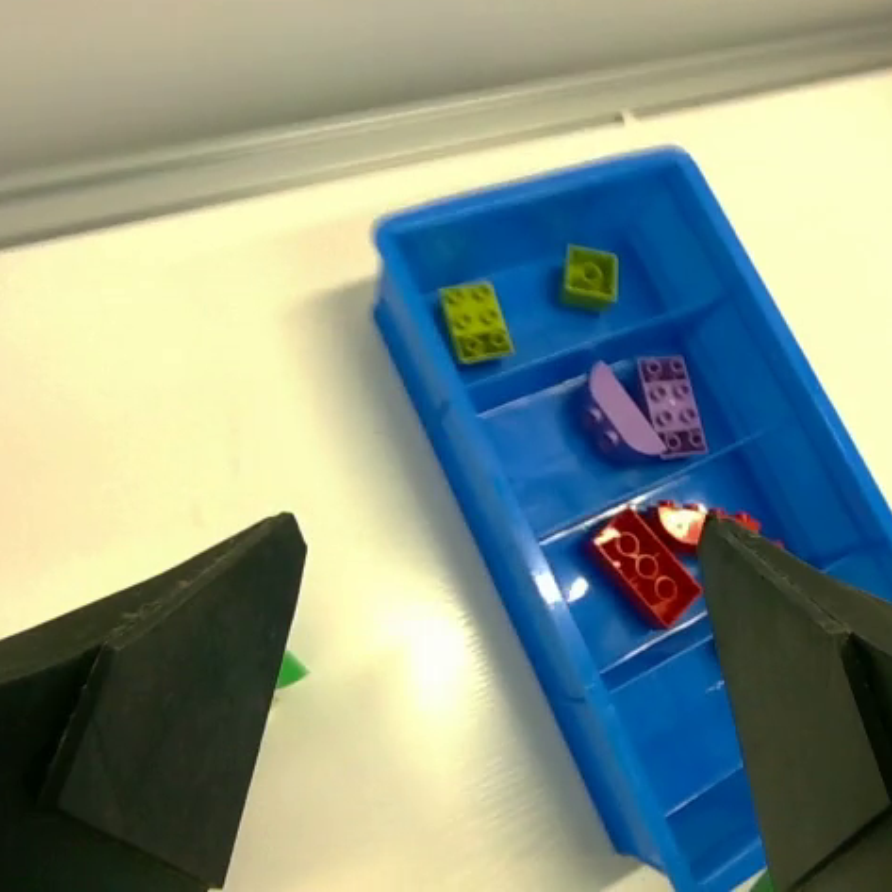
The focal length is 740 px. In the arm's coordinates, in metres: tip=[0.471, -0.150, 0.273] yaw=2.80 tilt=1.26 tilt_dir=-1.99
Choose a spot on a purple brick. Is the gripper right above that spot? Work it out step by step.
Purple brick: at (664, 378)
Spot straight below the gripper: (395, 657)
Error right in the picture ≈ 0.152 m
Error up in the picture ≈ 0.166 m
Picture right, in the arm's axes = (cos(yaw), sin(yaw)) = (cos(2.80), sin(2.80)) = (-0.942, 0.335)
Picture up, in the arm's axes = (-sin(yaw), cos(yaw)) = (-0.335, -0.942)
Move = error right × picture right + error up × picture up = 0.152 × (-0.942, 0.335) + 0.166 × (-0.335, -0.942) = (-0.199, -0.105) m
Target = tip + move = (0.471, -0.150) + (-0.199, -0.105) = (0.272, -0.255) m
Distance to move = √((-0.199)² + (-0.105)²) = 0.225 m
Lined up (within 0.02 m)? 0.225 ≥ 0.02, so no
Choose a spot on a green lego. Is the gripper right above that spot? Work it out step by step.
Green lego: at (476, 325)
Spot straight below the gripper: (395, 657)
Error right in the picture ≈ 0.033 m
Error up in the picture ≈ 0.184 m
Picture right, in the arm's axes = (cos(yaw), sin(yaw)) = (cos(2.80), sin(2.80)) = (-0.942, 0.335)
Picture up, in the arm's axes = (-sin(yaw), cos(yaw)) = (-0.335, -0.942)
Move = error right × picture right + error up × picture up = 0.033 × (-0.942, 0.335) + 0.184 × (-0.335, -0.942) = (-0.093, -0.162) m
Target = tip + move = (0.471, -0.150) + (-0.093, -0.162) = (0.378, -0.312) m
Distance to move = √((-0.093)² + (-0.162)²) = 0.187 m
Lined up (within 0.02 m)? 0.187 ≥ 0.02, so no
